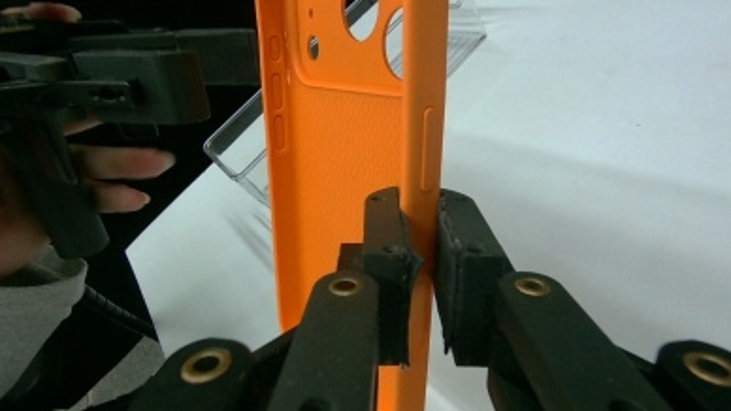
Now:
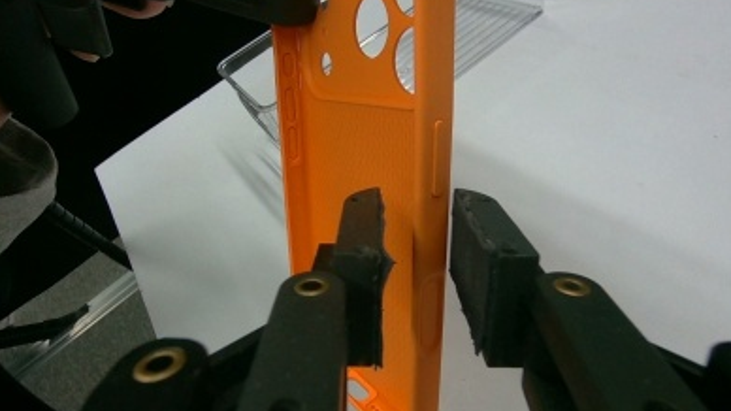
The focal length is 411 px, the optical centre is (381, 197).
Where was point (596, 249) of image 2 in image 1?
[537, 251]
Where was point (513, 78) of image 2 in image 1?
[462, 103]
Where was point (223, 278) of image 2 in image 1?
[229, 331]
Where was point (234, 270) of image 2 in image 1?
[238, 322]
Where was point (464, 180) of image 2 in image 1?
hidden
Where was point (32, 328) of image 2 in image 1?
[108, 406]
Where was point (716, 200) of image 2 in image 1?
[641, 186]
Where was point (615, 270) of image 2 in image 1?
[553, 268]
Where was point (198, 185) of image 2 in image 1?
[207, 251]
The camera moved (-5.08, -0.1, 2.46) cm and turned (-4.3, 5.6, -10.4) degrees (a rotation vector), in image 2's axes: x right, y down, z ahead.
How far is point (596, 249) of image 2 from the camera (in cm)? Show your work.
Same point in image 1: (537, 251)
Lens distortion: small
Without the rotation = (537, 251) rotated by (4.3, -5.6, 10.4) degrees = (483, 241)
Parallax in x = 483 - 596 = -113 px
Pixels from centre = 483 - 381 = 102 px
Depth = (focal length · move right - pixels from centre · move ahead) / parallax = (411 · (-5.08) - 102 · 2.46) / (-113) = (-2087.88 - 250.92) / (-113) = -2338.8 / (-113) = 20.7 cm
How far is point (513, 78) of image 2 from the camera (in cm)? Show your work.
Same point in image 1: (462, 103)
Lens distortion: small
Without the rotation = (462, 103) rotated by (4.3, -5.6, 10.4) degrees = (441, 85)
Parallax in x = 441 - 513 = -72 px
Pixels from centre = 441 - 381 = 60 px
Depth = (focal length · move right - pixels from centre · move ahead) / parallax = (411 · (-5.08) - 60 · 2.46) / (-72) = (-2087.88 - 147.6) / (-72) = -2235.48 / (-72) = 31.0 cm
